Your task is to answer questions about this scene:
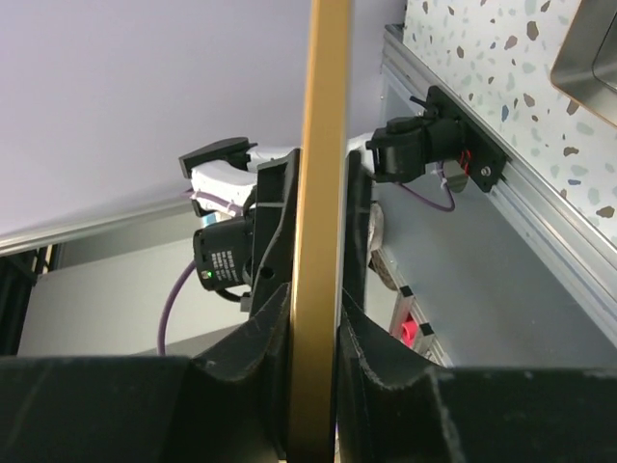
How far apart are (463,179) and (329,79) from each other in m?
0.559

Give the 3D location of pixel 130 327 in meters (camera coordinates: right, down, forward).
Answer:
(-1.186, 0.576, 2.408)

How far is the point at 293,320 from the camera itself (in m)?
0.098

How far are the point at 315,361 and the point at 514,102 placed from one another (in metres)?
0.485

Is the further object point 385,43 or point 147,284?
point 147,284

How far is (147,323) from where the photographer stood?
2413 mm

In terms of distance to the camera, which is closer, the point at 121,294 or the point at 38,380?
the point at 38,380

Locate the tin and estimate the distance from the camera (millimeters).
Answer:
(583,68), 349 millimeters

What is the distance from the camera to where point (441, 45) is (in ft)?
1.899

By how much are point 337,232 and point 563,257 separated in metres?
0.454

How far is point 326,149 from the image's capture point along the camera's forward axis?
102 millimetres

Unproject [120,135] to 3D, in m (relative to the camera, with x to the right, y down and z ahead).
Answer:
(-0.372, -0.194, 0.716)

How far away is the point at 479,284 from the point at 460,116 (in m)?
0.281

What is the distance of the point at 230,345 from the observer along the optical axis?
0.259 ft

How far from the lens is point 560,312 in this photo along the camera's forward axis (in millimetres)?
476

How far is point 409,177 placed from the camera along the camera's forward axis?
0.544m

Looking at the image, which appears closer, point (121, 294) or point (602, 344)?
point (602, 344)

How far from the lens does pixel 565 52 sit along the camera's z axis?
332 mm
